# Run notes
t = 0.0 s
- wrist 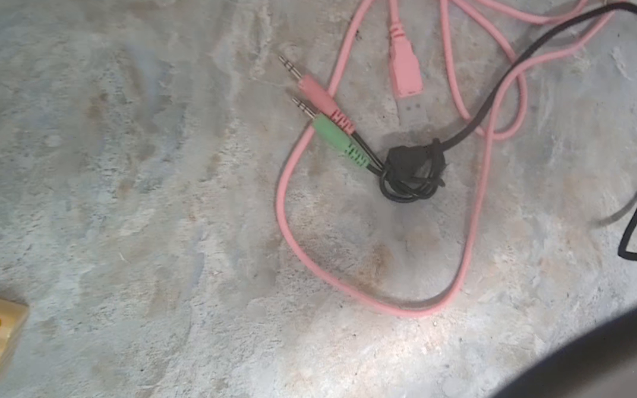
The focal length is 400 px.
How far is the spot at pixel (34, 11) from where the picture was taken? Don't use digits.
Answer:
nineteen centimetres
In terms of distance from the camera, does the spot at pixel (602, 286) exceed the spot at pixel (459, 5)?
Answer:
yep
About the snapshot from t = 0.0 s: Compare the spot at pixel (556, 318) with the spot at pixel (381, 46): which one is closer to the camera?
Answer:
the spot at pixel (381, 46)
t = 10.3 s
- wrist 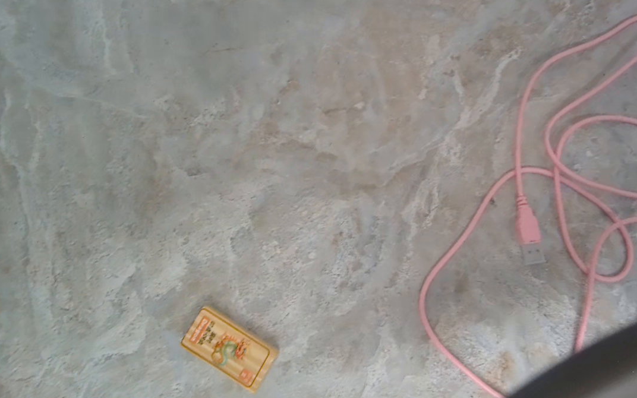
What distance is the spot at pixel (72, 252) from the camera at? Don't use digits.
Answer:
thirty-two centimetres
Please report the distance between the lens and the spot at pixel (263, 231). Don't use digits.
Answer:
thirty-one centimetres
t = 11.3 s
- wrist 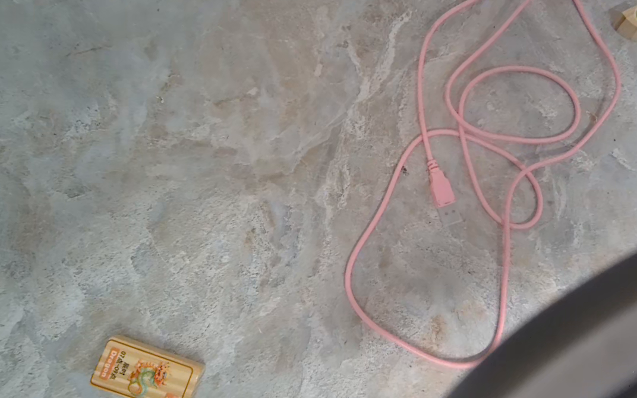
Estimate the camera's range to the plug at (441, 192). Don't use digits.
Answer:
thirty centimetres
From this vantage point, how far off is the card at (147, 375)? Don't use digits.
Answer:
twenty-six centimetres
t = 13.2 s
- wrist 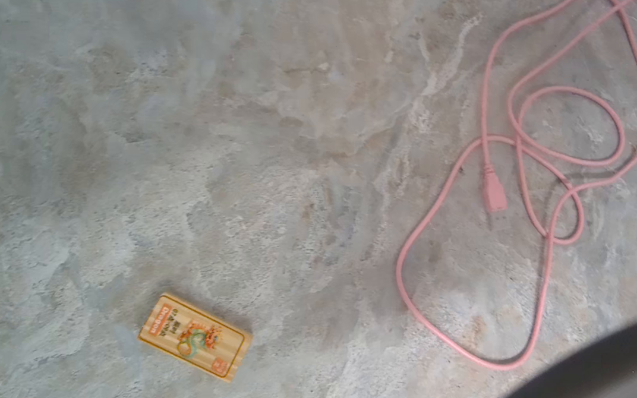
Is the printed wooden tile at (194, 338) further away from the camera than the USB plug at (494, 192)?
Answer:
nope
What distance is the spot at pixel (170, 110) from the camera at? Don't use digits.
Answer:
twenty-nine centimetres
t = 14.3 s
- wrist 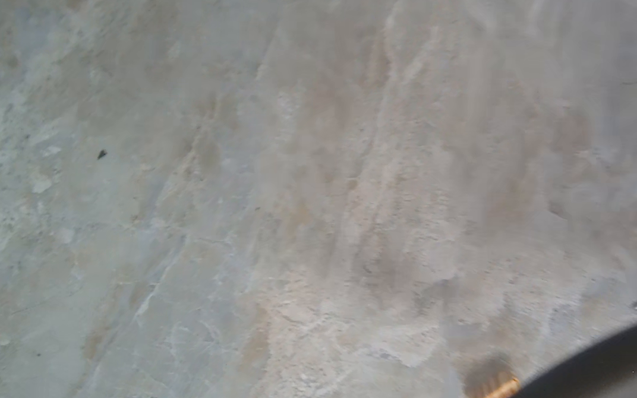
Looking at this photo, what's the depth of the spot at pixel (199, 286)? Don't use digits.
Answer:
twenty-one centimetres
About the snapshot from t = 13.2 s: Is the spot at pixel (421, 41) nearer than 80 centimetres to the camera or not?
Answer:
yep
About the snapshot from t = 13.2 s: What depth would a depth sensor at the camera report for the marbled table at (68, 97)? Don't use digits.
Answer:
twenty-nine centimetres
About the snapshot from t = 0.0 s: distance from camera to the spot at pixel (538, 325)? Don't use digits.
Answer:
twenty-five centimetres
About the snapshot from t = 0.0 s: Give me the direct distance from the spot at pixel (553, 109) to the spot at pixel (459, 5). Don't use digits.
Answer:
nine centimetres
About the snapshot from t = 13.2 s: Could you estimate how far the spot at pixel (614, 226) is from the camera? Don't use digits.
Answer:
thirty-one centimetres
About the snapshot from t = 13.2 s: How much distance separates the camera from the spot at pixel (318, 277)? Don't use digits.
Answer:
twenty-eight centimetres
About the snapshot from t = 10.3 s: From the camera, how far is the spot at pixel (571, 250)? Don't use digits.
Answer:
twenty-eight centimetres
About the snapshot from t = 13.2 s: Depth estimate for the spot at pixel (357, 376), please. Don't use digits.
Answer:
twenty-seven centimetres
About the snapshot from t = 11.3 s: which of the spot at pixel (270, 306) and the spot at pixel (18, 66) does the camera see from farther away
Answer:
the spot at pixel (18, 66)
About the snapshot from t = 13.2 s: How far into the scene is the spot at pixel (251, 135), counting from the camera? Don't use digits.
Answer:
thirty centimetres
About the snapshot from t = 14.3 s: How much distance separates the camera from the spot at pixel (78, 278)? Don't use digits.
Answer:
twenty-one centimetres
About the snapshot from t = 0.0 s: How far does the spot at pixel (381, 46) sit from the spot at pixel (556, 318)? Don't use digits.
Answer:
twenty-one centimetres
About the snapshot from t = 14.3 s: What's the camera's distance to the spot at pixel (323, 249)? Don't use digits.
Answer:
twenty-two centimetres
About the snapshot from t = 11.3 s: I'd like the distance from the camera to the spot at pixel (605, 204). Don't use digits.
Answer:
thirty centimetres
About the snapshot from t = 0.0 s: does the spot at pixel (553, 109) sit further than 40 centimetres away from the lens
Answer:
nope
